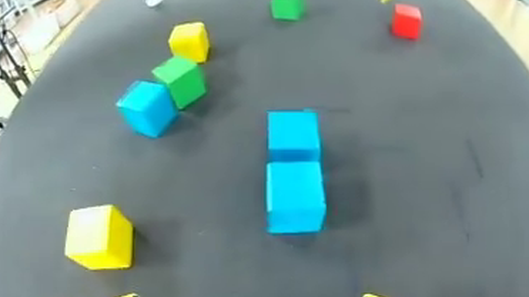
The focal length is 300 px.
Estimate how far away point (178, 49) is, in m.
0.256
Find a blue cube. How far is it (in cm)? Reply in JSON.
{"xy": [295, 190], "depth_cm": 15.6}
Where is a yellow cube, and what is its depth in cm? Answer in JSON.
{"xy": [99, 236], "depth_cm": 15.0}
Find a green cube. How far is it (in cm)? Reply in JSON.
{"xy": [181, 74], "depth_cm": 21.7}
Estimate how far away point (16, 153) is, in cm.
23.9
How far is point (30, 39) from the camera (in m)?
1.897
